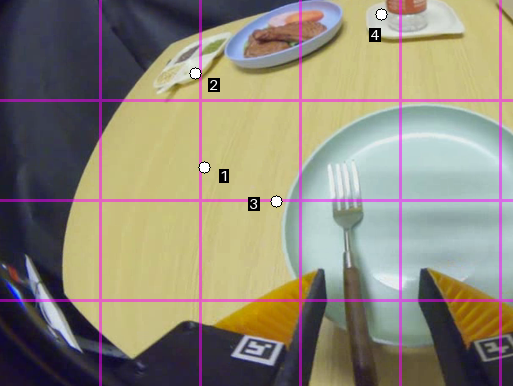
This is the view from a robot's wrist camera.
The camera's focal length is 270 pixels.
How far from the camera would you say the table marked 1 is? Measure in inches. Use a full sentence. In this image, the depth of the table marked 1 is roughly 12.9 inches.
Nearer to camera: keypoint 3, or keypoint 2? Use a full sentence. Comparing keypoint 3 with keypoint 2, the nearer to the camera is keypoint 3.
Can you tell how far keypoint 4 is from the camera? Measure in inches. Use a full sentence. Keypoint 4 has a depth from the camera of 12.8 inches.
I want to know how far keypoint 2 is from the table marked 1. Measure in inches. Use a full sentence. The straight-line distance between keypoint 2 and the table marked 1 is 9.6 inches.
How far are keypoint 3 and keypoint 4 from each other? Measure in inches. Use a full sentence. The distance from keypoint 3 to keypoint 4 is 15.3 inches.
